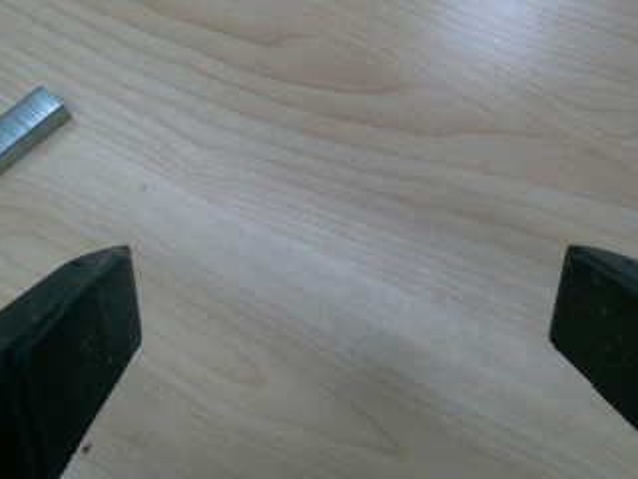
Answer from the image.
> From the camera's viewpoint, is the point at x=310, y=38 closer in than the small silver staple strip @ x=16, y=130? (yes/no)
no
